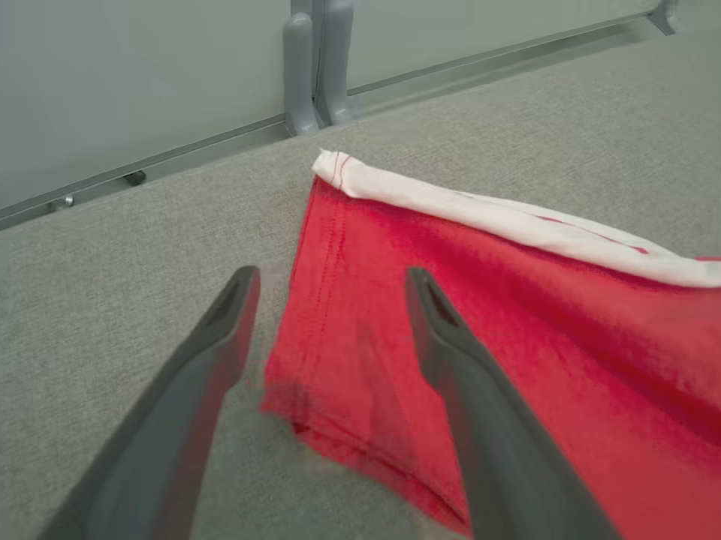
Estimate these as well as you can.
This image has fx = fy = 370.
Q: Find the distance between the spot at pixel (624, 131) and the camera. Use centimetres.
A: 22.8 centimetres
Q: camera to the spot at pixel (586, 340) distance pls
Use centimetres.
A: 16.2 centimetres
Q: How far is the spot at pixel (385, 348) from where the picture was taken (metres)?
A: 0.151 metres
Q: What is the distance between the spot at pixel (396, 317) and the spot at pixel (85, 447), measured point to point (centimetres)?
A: 12.1 centimetres
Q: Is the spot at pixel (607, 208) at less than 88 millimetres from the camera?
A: no
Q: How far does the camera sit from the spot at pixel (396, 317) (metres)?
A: 0.158 metres
